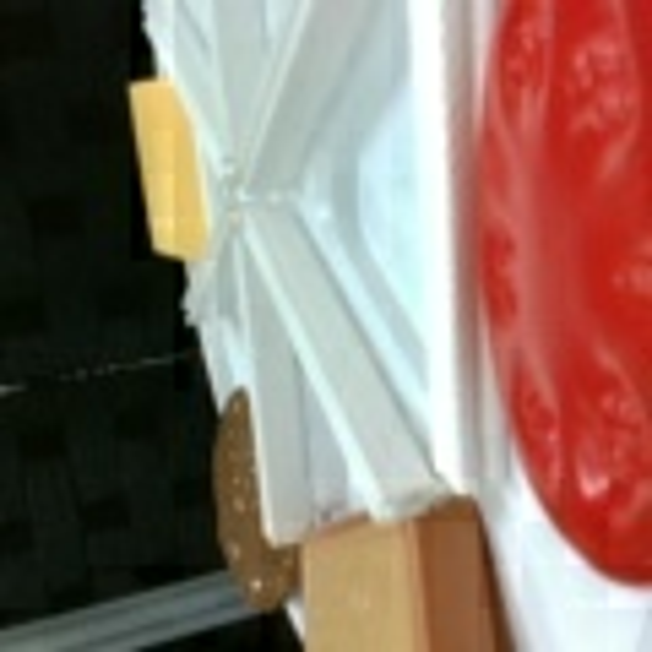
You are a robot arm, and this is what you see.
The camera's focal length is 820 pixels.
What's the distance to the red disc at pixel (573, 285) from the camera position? 8.0 cm
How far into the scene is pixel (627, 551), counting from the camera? 7.8 cm
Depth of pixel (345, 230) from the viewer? 16.7 cm
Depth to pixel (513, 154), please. 9.4 cm
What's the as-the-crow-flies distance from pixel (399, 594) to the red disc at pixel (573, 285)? 7.7 cm
